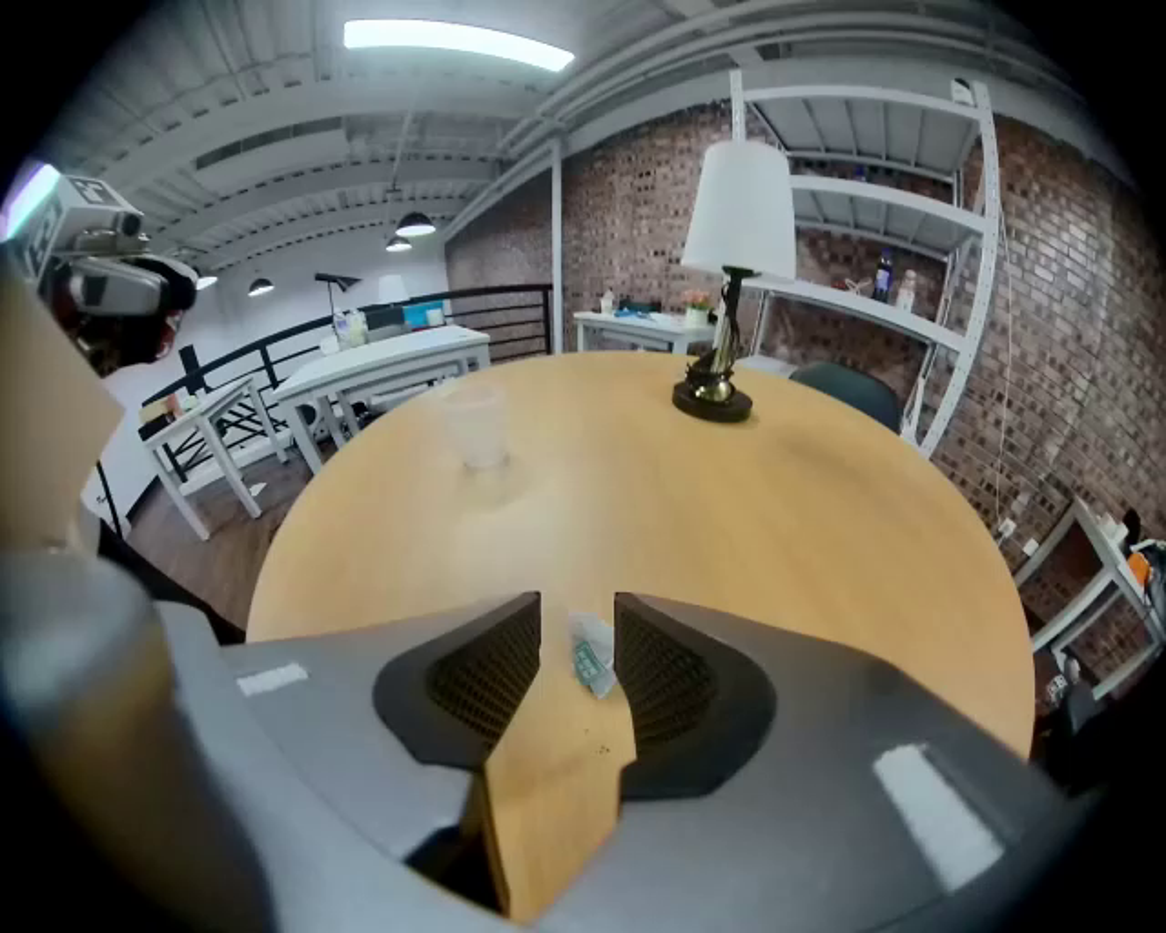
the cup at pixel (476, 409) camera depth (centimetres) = 25
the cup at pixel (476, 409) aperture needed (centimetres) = 6
